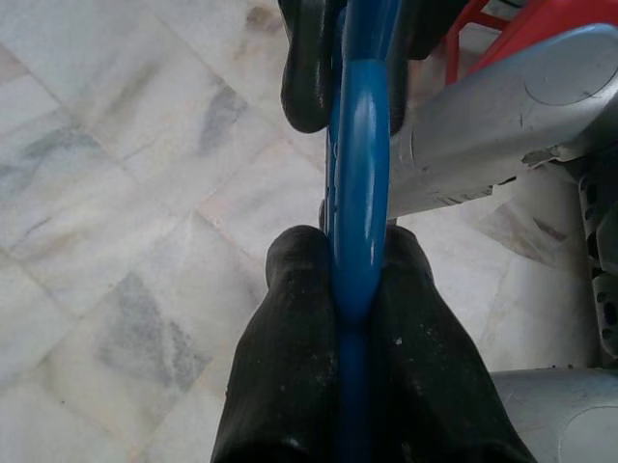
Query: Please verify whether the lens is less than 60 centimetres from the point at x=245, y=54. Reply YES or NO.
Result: NO
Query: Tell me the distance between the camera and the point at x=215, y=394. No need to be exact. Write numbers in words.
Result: seventy-three centimetres
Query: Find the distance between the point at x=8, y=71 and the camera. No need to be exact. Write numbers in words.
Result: eighty-five centimetres
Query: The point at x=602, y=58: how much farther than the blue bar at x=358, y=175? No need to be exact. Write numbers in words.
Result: fifteen centimetres
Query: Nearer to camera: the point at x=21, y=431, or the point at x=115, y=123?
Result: the point at x=21, y=431
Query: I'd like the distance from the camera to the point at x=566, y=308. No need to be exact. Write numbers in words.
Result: ninety-six centimetres
